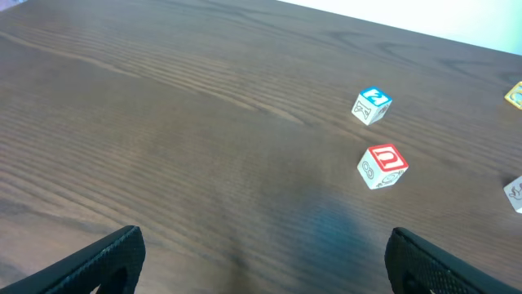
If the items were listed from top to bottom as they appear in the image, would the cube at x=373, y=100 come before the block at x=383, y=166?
yes
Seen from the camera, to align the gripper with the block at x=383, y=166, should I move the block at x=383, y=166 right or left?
left
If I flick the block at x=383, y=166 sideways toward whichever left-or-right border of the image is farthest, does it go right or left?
left
